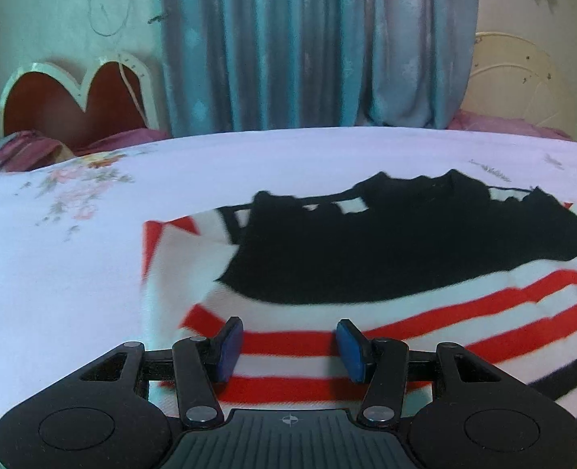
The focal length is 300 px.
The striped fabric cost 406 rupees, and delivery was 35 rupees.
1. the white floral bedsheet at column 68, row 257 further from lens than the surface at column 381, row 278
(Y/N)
Y
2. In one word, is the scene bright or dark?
Bright
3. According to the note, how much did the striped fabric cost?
406 rupees
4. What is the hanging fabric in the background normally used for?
Covering a window or opening
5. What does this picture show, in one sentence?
A black gripper with blue fingertips faces a pile of striped and black fabric on a white floral-patterned surface, with a blue curtain behind.
